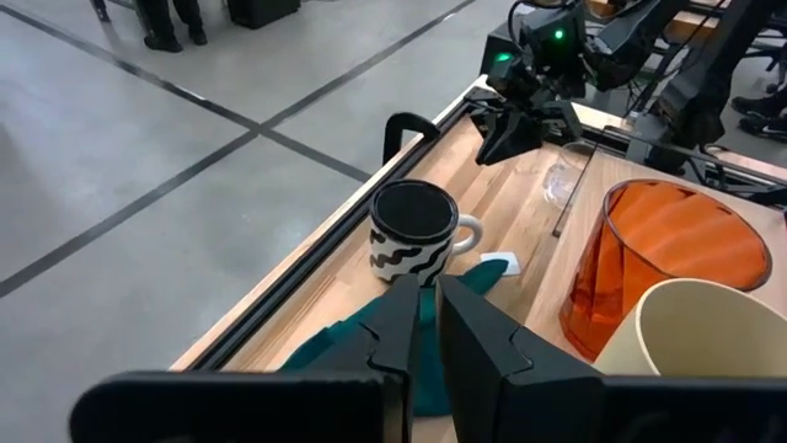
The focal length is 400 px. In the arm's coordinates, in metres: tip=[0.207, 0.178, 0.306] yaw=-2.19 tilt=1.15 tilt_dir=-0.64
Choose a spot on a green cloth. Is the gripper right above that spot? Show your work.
Green cloth: at (433, 405)
Spot straight below the gripper: below the image
Gap right in the image ≈ 0.035 m
Gap up in the image ≈ 0.082 m
Image right, in the arm's axes = (cos(yaw), sin(yaw)) = (cos(-2.19), sin(-2.19)) = (-0.580, -0.814)
Image up, in the arm's axes = (-sin(yaw), cos(yaw)) = (0.814, -0.580)
Move = gap right × image right + gap up × image up = 0.035 × (-0.580, -0.814) + 0.082 × (0.814, -0.580) = (0.046, -0.076) m
Goal = tip + move = (0.207, 0.178) + (0.046, -0.076) = (0.253, 0.102) m
Distance to move = √(0.046² + (-0.076)²) = 0.089 m
Lined up (within 0.02 m)? 0.089 ≥ 0.02, so no
